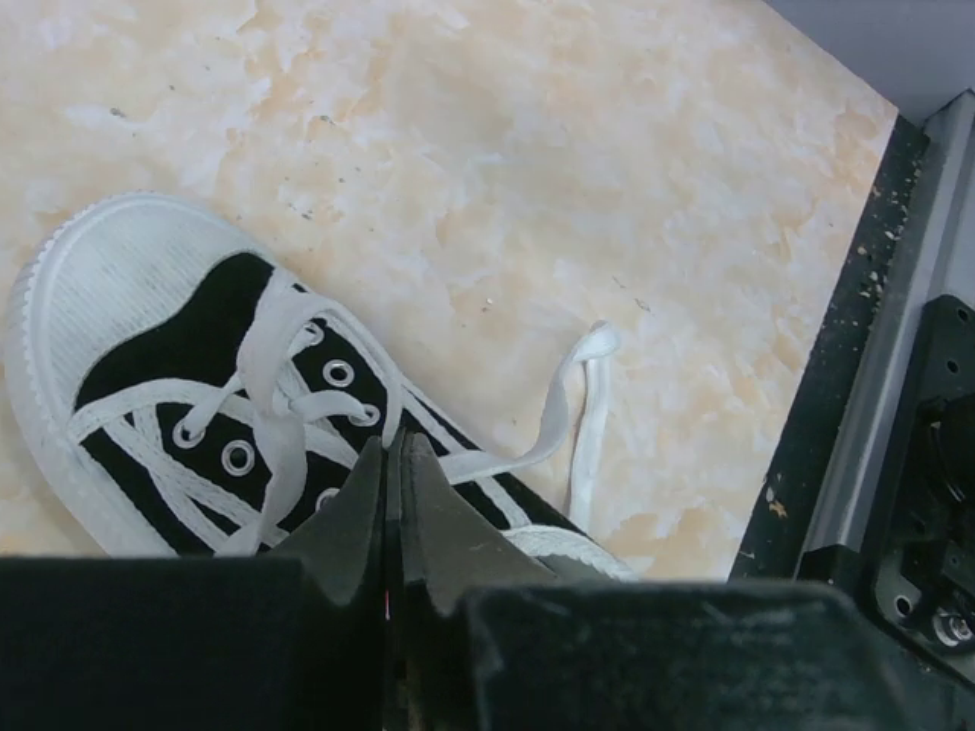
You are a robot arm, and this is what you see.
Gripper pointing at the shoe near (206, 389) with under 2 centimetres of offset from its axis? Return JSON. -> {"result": false}
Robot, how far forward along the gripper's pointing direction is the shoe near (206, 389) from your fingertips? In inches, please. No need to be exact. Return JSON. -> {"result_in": 1}
